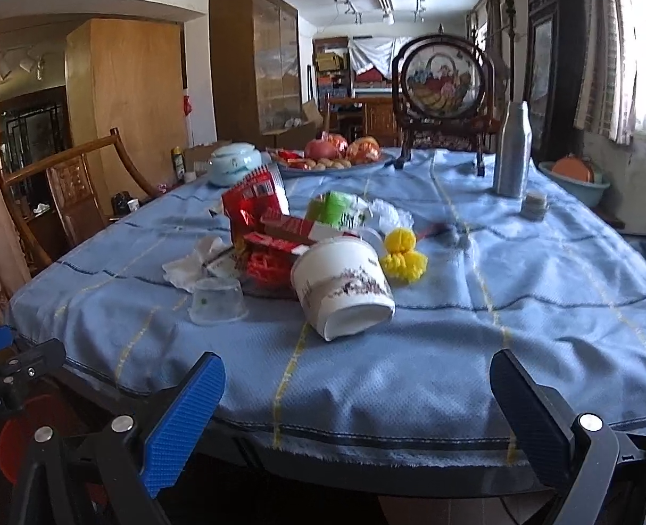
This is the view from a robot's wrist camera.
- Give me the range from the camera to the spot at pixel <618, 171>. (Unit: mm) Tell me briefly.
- The distance between the lens and the spot at pixel <618, 171> is 952 mm.
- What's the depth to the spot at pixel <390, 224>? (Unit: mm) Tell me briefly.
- The spot at pixel <390, 224> is at a depth of 363 mm.
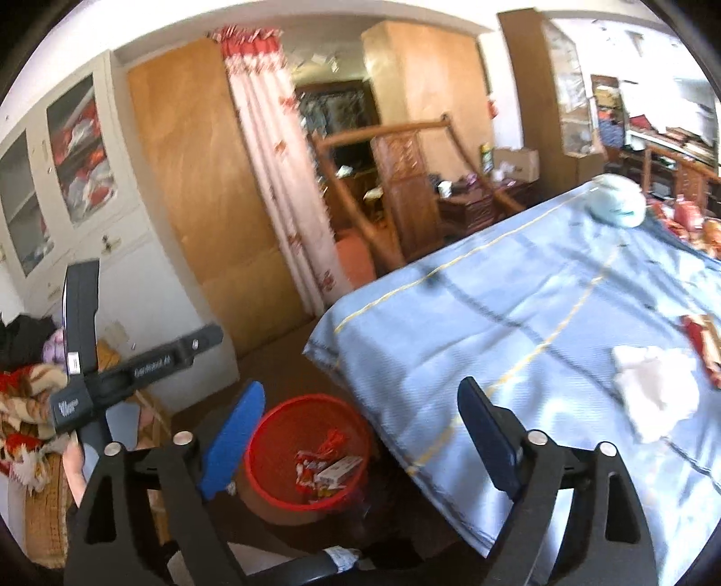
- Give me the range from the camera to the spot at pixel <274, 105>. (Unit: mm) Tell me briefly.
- The distance between the lens and the spot at pixel <274, 105> is 1142 mm.
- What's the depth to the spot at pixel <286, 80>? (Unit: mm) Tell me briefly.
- The spot at pixel <286, 80> is at a depth of 1120 mm.
